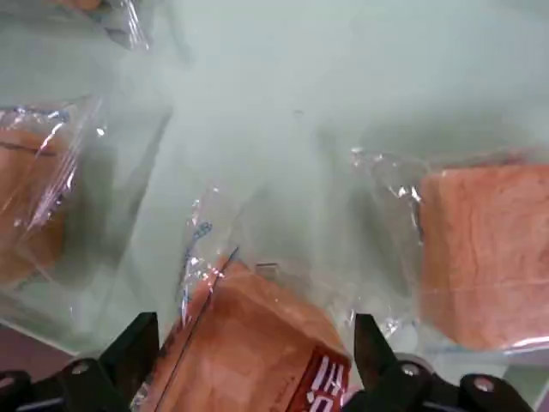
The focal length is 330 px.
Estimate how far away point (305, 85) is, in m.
0.169
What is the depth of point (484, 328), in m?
0.127
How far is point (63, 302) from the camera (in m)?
0.194
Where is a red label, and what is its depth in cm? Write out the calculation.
Location: (324, 381)
Opposite edges: (303, 377), (341, 395)
Apparent size = √((341 - 303)² + (395 - 377)²) = 42 px
Actual size ≈ 1.6 cm
Distance = focal length × actual size / apparent size = 330 × 1.6 / 42 = 12.6 cm
